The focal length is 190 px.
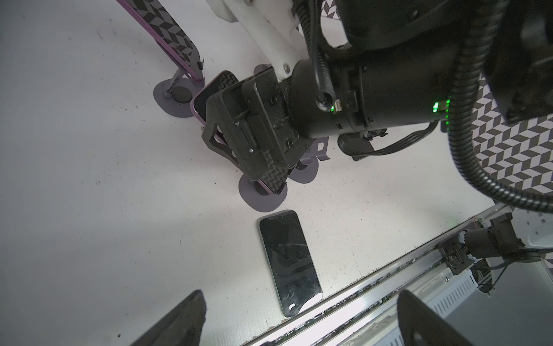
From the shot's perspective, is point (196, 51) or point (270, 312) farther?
point (196, 51)

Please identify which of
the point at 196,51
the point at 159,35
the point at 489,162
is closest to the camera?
the point at 159,35

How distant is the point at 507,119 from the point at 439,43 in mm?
46

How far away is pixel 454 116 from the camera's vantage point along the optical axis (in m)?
0.087

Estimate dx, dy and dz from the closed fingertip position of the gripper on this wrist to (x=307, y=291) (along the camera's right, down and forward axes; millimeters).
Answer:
(22, 109, 218)

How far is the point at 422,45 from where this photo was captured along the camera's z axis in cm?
8.7

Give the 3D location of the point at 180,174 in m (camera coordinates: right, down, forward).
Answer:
(-0.181, -0.015, 0.309)

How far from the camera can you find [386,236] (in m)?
0.408

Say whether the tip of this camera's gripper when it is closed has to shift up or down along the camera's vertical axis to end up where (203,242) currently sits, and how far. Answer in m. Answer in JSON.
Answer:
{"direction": "down", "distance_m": 0.030}

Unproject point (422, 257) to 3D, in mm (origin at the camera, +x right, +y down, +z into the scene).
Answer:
(283, 146, 426)

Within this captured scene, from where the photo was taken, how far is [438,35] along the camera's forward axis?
0.270 feet

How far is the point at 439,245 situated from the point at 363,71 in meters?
0.489

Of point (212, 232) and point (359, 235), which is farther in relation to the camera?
point (359, 235)

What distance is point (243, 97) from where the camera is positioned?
13.7 centimetres

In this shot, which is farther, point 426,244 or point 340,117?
point 426,244

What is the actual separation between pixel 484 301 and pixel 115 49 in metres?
0.894

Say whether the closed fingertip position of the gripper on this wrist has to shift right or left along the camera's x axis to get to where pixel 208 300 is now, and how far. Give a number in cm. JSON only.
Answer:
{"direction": "left", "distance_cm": 11.7}

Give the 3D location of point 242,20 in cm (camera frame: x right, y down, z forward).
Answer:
(-3.6, -10.9, 13.6)

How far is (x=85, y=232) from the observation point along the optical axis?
0.248 m

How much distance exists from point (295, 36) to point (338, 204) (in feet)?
0.995

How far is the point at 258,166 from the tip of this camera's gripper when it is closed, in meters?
0.097

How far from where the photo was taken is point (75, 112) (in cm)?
29.0

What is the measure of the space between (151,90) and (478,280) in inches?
30.74

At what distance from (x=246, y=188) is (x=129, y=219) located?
16.8cm

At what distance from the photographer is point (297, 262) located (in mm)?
323

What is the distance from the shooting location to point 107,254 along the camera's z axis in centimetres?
24.7

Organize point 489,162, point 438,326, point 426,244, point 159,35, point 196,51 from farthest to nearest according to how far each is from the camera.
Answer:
point 489,162
point 426,244
point 196,51
point 159,35
point 438,326
